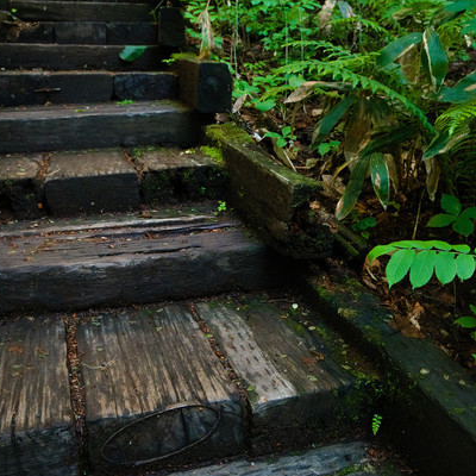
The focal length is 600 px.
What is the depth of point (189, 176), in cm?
198.7
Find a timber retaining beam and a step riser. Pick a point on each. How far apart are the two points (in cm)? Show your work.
Timber retaining beam: at (271, 195), depth ≈ 166.4 cm
Step riser: at (116, 277), depth ≈ 164.2 cm
Offset in the image plane ≈ 48.2 cm
Depth offset = 166.4 − 164.2 = 2.2 cm
Straight-line distance = √(offset in the image plane² + depth offset²) = √(48.2² + 2.2²) = 48.3 cm
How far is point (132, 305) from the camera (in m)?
1.675
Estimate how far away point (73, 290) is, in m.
1.624
